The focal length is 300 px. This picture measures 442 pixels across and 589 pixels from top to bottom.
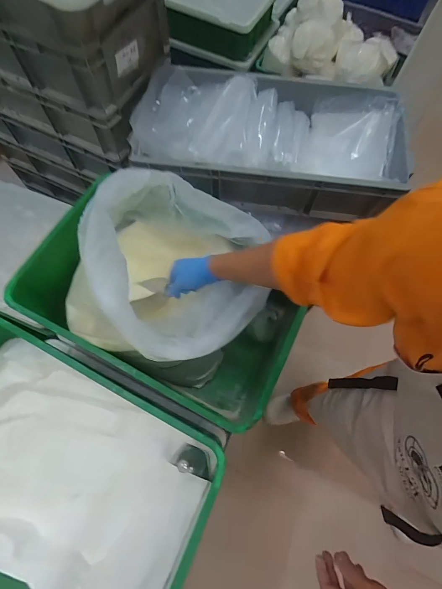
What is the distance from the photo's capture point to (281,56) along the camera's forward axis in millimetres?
1303

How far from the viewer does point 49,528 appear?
67.0 cm

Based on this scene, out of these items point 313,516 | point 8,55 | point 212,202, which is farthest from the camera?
point 313,516

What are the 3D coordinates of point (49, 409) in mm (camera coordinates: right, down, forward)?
(-429, 288, 758)

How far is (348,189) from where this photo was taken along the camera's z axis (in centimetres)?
69.6

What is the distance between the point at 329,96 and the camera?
2.535 ft

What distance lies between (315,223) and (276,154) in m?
0.199

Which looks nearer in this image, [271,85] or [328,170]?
[271,85]

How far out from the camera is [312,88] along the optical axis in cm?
76.5

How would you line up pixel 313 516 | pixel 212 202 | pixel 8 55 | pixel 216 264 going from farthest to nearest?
pixel 313 516 → pixel 8 55 → pixel 212 202 → pixel 216 264

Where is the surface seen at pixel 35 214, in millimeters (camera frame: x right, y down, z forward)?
(-690, -299, 1129)

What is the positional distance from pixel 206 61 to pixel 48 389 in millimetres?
1580

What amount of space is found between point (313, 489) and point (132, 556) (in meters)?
0.716

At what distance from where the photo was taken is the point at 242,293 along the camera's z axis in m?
0.587

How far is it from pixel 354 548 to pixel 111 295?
115.5 cm

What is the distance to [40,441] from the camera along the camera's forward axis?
28.94 inches

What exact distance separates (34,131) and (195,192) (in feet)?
2.264

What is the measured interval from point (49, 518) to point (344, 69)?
1735 millimetres

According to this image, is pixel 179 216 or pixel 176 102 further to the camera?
pixel 176 102

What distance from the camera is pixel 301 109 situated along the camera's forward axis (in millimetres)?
804

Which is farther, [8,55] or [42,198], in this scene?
[42,198]

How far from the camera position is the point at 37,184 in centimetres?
132.4

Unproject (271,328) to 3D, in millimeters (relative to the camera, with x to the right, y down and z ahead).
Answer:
(140, 96, 848)
